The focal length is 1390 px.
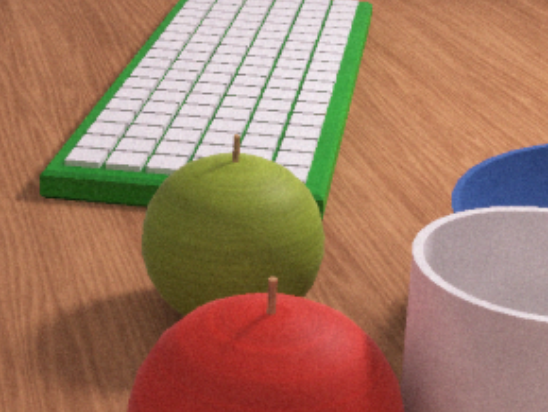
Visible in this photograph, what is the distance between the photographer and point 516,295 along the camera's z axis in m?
0.442

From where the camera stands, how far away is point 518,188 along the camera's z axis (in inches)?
22.68

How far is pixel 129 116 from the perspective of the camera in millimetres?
696

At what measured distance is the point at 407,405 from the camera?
406mm

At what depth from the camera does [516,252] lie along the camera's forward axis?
0.436 m

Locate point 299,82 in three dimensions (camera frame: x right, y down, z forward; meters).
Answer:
(0.014, -0.069, 0.767)

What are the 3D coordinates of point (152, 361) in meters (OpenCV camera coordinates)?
(-0.033, 0.043, 0.382)

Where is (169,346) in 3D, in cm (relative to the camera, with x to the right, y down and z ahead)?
(-2.9, 3.8, 38.1)

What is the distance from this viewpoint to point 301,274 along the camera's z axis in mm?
506

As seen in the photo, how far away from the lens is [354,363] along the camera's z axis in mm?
373

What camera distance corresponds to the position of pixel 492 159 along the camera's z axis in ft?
1.862

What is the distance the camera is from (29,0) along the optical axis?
0.964 meters
